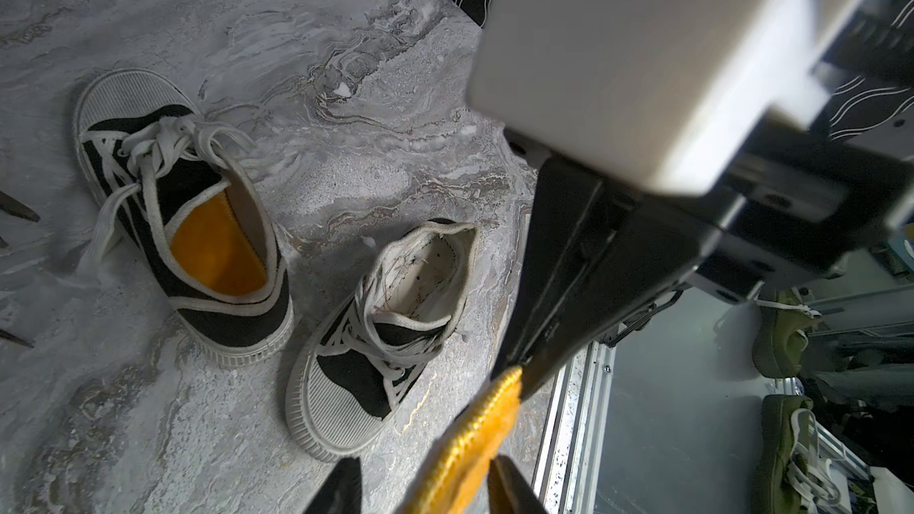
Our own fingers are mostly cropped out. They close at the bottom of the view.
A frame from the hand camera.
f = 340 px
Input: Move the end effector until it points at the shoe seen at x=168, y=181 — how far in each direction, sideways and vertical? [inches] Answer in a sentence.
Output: For a straight-on approach to the shoe seen at x=168, y=181, shift the end effector 7.2 in to the left and 1.6 in up.
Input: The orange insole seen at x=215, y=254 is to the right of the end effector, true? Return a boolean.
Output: false
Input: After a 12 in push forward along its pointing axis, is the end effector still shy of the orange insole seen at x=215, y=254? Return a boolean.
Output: false
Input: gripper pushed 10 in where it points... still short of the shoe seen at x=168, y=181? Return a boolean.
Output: false
